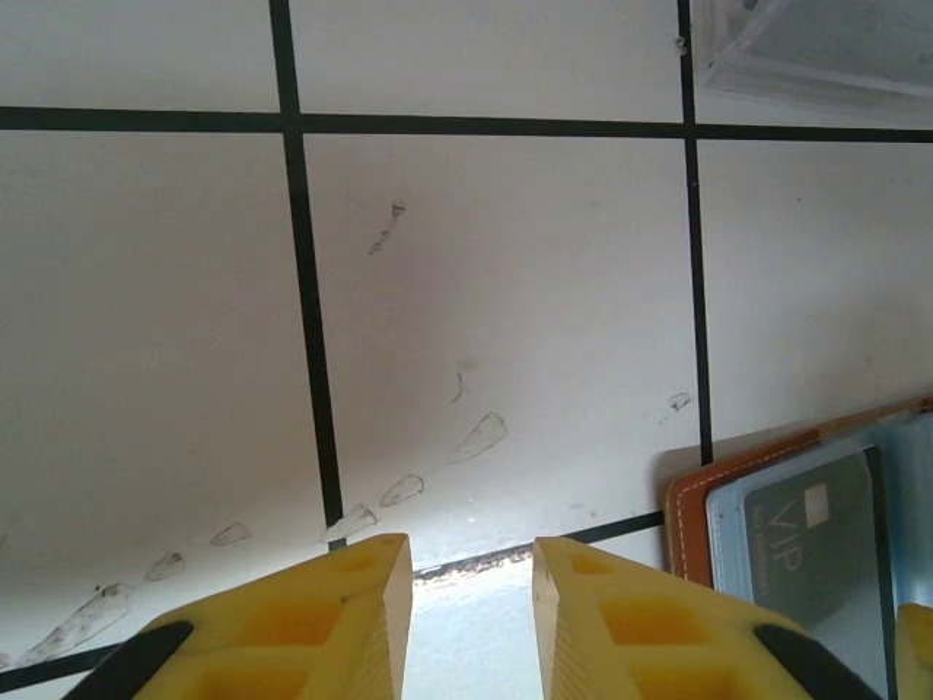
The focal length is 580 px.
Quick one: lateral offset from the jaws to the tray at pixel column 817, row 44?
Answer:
9.0 cm to the right
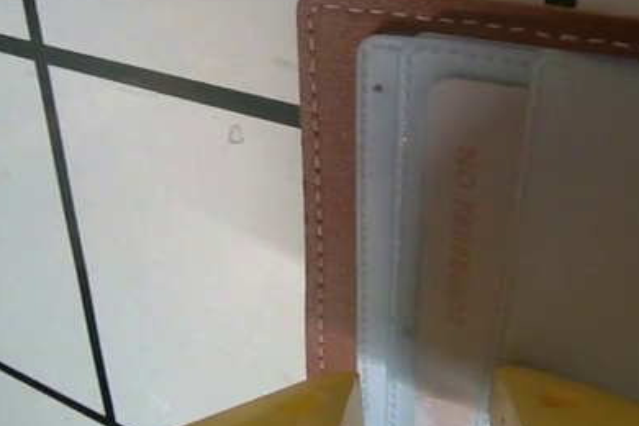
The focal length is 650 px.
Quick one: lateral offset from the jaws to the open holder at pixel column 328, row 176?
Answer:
1.5 cm to the left
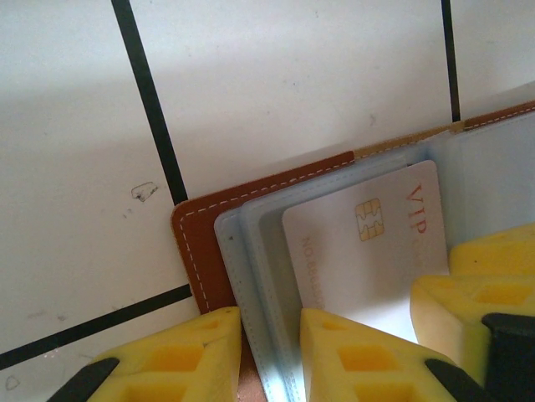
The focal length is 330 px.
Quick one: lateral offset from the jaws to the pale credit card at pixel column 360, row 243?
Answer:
2.6 cm to the right
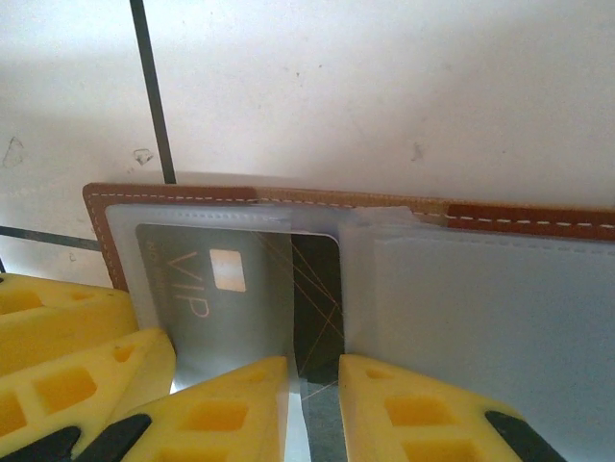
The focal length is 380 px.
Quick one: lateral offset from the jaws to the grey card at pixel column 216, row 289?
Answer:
2.5 cm to the left
